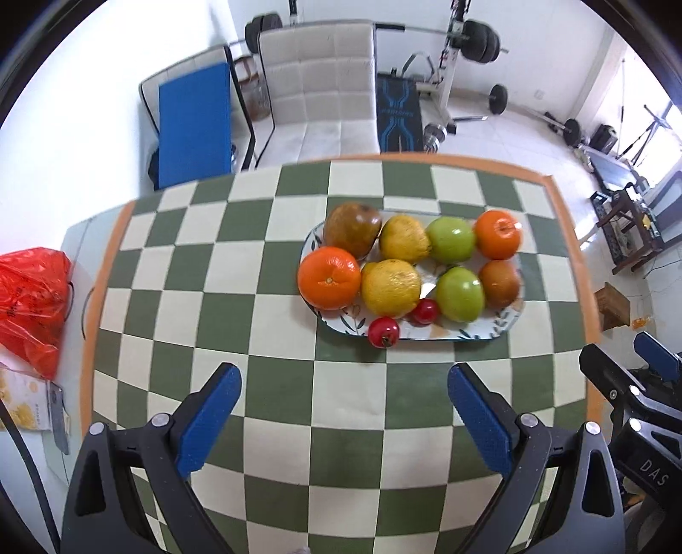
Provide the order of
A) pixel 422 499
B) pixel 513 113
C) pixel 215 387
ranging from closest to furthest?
pixel 215 387 < pixel 422 499 < pixel 513 113

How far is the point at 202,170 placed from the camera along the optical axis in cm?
75.0

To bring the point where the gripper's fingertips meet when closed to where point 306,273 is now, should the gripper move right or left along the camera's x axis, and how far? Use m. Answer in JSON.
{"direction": "left", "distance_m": 0.035}

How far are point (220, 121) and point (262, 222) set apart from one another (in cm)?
64.8

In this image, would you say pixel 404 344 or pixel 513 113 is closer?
pixel 404 344

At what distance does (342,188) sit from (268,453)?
0.370 metres

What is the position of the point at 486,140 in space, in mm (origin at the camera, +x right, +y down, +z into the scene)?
(1030, -1057, 1437)

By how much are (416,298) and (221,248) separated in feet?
0.899

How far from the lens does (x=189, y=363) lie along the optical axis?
29.1 centimetres

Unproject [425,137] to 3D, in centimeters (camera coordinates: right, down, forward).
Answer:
(48.5, -88.8, 128.6)

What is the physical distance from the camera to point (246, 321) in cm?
30.7

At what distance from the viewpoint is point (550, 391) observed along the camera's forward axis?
251 millimetres

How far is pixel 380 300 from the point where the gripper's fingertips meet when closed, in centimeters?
12.6

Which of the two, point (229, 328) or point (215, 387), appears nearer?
point (215, 387)

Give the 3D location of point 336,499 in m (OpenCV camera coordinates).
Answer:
(-0.007, 0.244, 0.230)

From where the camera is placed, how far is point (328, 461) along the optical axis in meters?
0.248

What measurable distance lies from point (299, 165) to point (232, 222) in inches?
5.59

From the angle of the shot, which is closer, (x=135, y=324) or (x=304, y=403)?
(x=304, y=403)

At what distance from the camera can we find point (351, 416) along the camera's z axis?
0.265 meters

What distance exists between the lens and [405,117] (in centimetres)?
125.9

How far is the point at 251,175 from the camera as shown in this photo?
1.280 ft

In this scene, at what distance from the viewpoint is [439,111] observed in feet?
5.057

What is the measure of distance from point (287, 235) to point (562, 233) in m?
0.461

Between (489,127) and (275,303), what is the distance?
83.77 inches

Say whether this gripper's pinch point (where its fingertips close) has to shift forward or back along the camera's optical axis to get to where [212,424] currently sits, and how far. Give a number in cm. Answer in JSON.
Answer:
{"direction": "back", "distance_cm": 4.9}

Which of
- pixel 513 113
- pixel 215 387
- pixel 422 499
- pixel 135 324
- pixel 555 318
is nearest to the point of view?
pixel 215 387

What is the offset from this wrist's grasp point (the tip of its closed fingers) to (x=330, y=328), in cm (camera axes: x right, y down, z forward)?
(-1.2, 0.6, 14.0)
